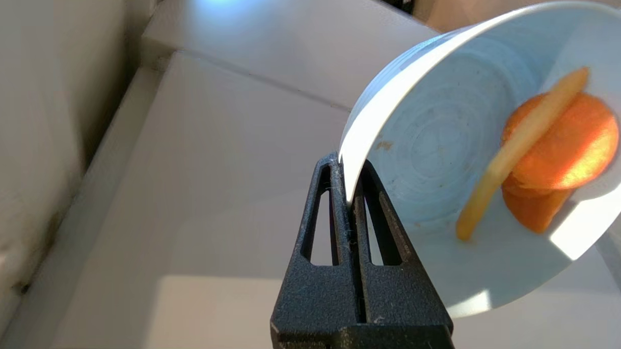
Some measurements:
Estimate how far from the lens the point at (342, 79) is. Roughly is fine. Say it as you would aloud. Four hundred ninety-eight millimetres
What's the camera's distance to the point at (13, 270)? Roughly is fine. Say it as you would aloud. Two hundred nineteen millimetres
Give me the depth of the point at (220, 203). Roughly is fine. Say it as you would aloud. Three hundred thirteen millimetres
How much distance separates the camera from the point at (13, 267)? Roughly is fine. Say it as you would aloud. Two hundred eighteen millimetres
